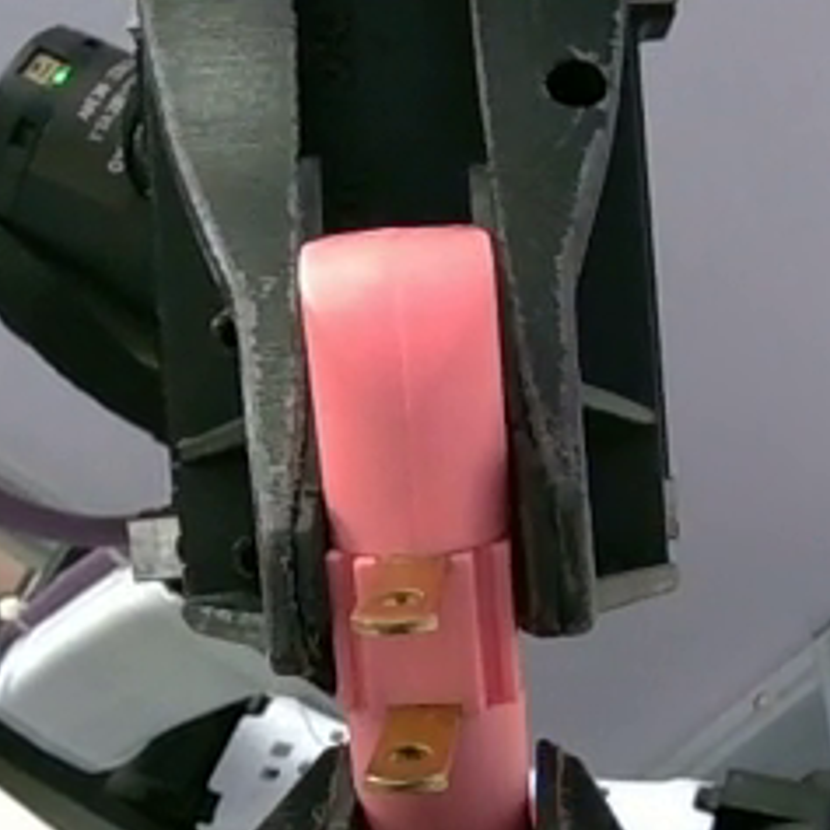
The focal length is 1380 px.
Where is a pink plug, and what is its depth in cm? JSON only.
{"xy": [400, 302], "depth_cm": 12.5}
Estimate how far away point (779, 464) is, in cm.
71.6
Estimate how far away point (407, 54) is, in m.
0.169
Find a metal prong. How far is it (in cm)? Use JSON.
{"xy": [411, 761], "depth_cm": 12.9}
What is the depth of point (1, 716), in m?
0.476
